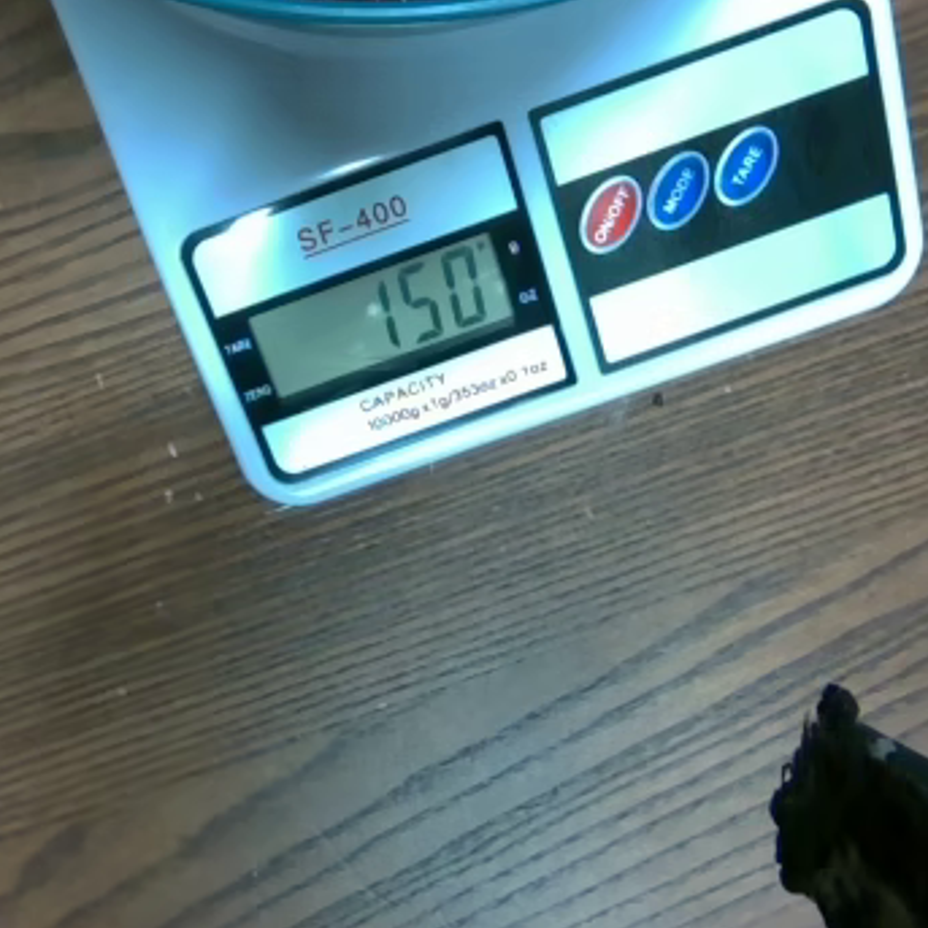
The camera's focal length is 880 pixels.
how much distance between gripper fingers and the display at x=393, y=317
roughly 10.6cm

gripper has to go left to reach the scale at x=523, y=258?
nope

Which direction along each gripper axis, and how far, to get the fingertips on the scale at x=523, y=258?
right by 2.8cm, up by 2.8cm and forward by 10.8cm

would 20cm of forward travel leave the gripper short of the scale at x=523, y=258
nope

